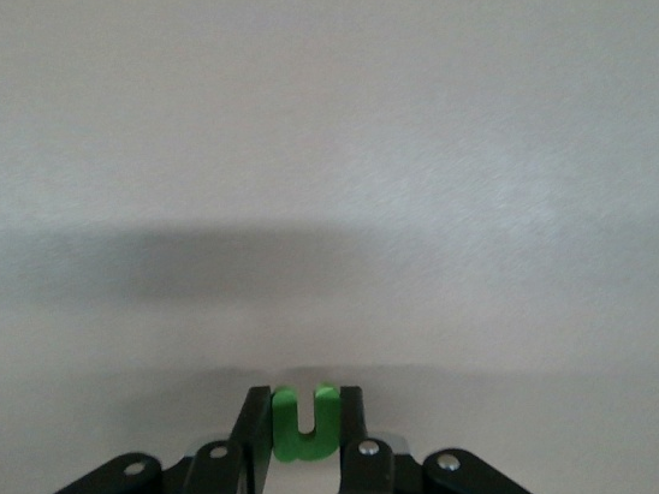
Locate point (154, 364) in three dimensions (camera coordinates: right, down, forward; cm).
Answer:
(-7.1, 4.7, 18.8)

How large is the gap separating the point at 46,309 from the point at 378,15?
0.179 metres

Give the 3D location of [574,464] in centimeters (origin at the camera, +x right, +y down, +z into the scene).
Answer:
(9.9, 8.8, 18.7)

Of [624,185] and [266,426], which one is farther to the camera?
[624,185]

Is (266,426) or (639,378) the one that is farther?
(639,378)

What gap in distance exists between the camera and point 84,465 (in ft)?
0.622

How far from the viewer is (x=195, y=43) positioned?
0.186 metres

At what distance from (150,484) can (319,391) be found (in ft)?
0.188

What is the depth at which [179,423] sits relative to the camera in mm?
189

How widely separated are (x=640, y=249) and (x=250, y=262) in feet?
0.516

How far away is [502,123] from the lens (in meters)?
0.185

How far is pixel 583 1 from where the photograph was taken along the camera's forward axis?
0.183 m

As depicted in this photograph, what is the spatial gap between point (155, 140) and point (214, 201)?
3.4 centimetres

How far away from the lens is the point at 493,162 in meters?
0.185

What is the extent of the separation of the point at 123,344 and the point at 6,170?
0.279 feet

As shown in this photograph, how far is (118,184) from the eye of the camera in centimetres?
18.7

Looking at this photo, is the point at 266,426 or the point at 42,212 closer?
the point at 266,426

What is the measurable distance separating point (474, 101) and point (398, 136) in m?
0.034

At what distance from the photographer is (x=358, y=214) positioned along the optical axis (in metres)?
0.186

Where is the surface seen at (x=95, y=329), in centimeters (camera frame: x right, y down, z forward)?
(-9.4, 3.3, 18.8)

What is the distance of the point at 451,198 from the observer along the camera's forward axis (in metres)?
0.186
